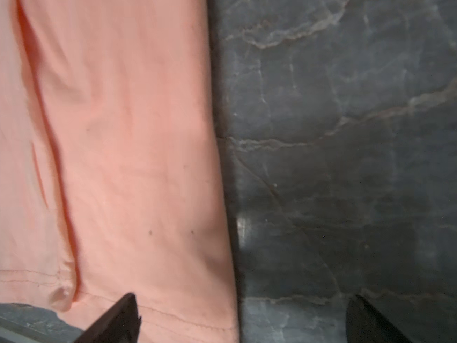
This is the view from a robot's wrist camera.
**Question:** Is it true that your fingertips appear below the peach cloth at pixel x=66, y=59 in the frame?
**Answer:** Yes.

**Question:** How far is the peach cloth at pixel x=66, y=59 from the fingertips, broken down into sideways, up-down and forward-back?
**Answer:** 3.7 in left, 3.2 in up, 3.1 in forward.

